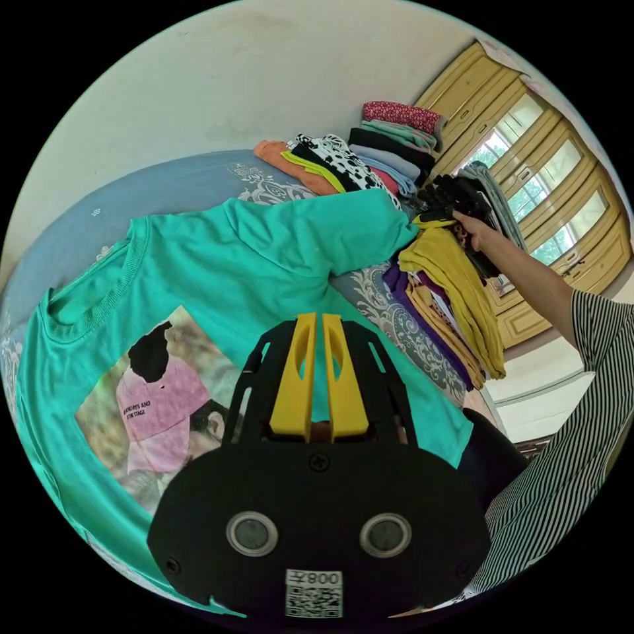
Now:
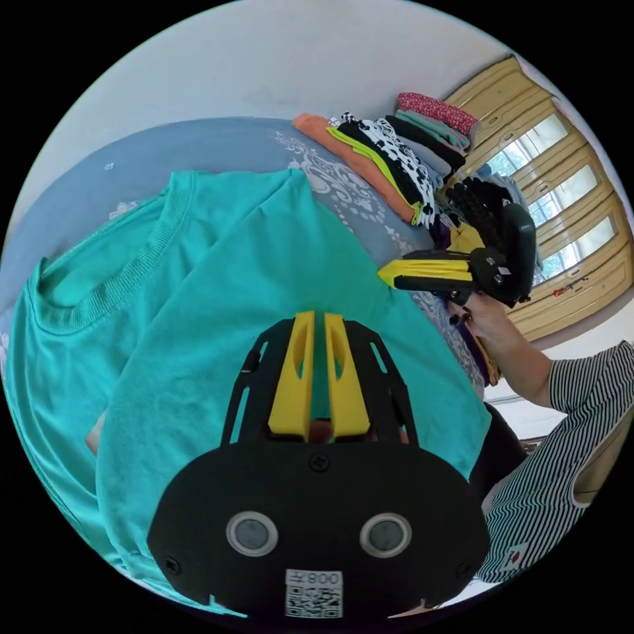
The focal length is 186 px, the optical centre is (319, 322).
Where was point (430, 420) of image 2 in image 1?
hidden
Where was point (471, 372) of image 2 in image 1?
[444, 376]
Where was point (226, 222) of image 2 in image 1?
[172, 258]
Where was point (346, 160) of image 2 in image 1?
[302, 180]
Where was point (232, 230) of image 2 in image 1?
[175, 264]
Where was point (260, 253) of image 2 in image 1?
[194, 281]
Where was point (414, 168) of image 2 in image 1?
[362, 177]
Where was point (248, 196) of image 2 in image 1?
[193, 234]
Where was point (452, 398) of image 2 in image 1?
hidden
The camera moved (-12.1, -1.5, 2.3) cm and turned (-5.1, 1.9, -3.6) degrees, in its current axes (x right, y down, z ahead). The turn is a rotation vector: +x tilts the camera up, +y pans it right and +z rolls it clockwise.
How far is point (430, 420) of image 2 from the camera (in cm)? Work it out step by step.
Match in image 1: hidden, so can't triangulate
Depth ≈ 23.7 cm
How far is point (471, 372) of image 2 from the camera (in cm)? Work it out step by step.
Match in image 1: (444, 376)
Lens distortion: too large to triangulate
Depth ≈ 39.9 cm
